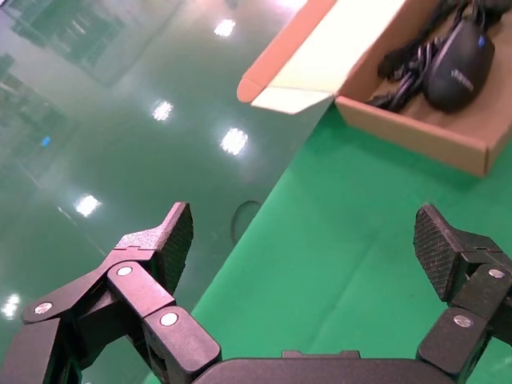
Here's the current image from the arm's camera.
Operator: To put the black mouse near (457, 74) where the box near (315, 66) is, should it go right or left in the photo?
Robot: left
Operator: Is the black mouse near (457, 74) narrow enough to go between the gripper's fingers at their full opening of 1.6 inches?
Robot: no
